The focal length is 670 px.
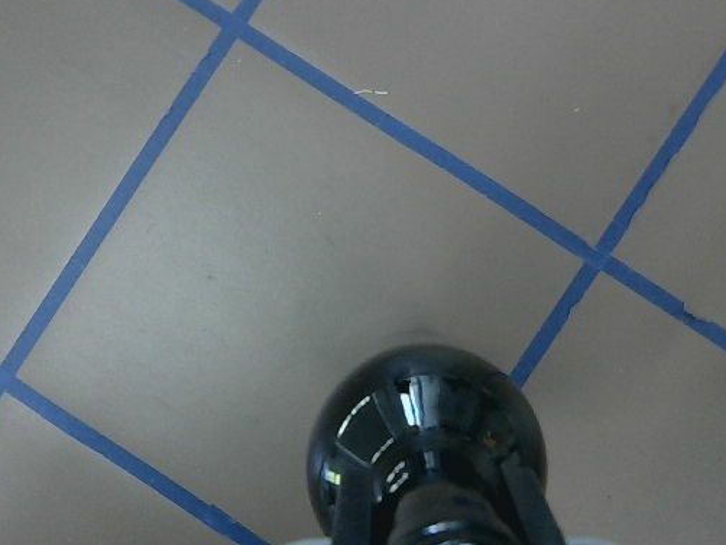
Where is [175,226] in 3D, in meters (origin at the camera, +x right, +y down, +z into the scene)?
(-0.105, -0.026, 0.380)

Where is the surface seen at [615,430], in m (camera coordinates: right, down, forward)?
(0.140, 0.087, 0.366)

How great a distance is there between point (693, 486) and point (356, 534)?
1.005 ft

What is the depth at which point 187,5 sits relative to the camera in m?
0.378

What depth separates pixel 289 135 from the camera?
1.232 ft

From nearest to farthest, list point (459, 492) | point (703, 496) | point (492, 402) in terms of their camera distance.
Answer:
point (459, 492)
point (492, 402)
point (703, 496)

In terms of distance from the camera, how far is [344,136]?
0.374 m

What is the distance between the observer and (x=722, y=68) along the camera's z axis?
361 mm

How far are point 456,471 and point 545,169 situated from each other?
24.2 cm

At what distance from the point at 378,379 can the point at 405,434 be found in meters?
0.023

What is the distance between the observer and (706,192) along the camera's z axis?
362 mm

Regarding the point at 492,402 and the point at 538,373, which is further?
the point at 538,373

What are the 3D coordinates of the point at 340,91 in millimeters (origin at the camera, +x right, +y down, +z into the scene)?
(-12, -101, 374)

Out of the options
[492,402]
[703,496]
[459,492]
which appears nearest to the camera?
[459,492]

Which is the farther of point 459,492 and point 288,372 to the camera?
point 288,372

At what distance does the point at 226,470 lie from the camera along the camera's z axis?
0.379 meters

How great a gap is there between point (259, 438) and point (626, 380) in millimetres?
207

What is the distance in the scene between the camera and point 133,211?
1.250 feet

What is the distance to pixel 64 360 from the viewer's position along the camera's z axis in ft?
1.260

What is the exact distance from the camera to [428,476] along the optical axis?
0.531ft

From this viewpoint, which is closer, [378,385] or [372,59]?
[378,385]

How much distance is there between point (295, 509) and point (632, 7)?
0.336 metres

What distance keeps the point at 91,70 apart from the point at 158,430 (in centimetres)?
20.7
